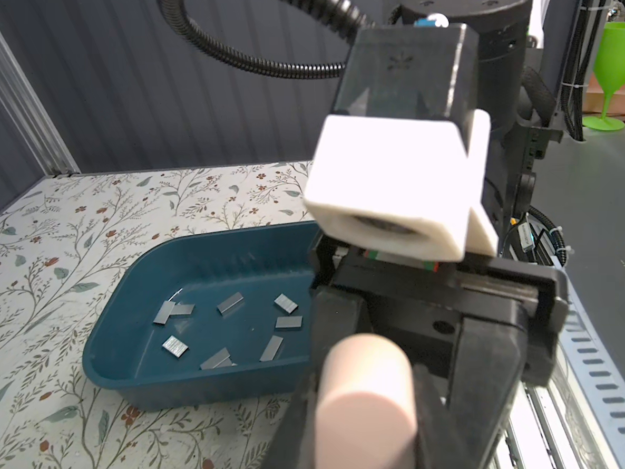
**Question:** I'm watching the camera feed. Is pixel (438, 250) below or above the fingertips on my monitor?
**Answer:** Above.

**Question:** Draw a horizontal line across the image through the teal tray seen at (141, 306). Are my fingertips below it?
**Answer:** Yes.

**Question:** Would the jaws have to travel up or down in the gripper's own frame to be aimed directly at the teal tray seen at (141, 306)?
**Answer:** Down.

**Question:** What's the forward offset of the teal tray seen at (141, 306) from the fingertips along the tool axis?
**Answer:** 22.3 cm.

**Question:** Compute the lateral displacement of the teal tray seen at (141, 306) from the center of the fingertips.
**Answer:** 23.1 cm to the left.

